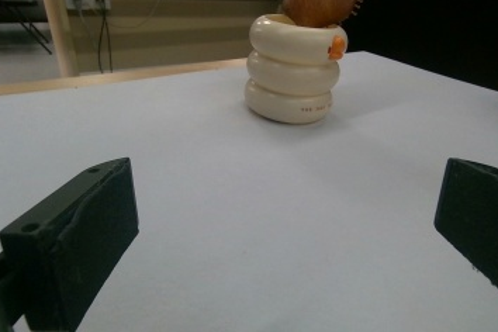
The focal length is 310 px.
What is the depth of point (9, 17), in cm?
265.7
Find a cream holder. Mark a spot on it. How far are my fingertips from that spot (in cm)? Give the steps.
Where the fingertips would meet: pixel (280, 168), depth ≈ 11.2 cm
Cream holder: pixel (293, 69), depth ≈ 30.4 cm
Forward = object depth - fingertip depth = 30.4 - 11.2 = 19.2 cm
Right of the fingertips ≈ 3.0 cm
Down from the fingertips ≈ -9.5 cm
Straight-line distance = sqrt(forward^2 + right^2 + down^2) = sqrt(19.2^2 + 3.0^2 + (-9.5)^2) = 21.6 cm
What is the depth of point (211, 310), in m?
0.154
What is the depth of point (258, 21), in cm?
31.6
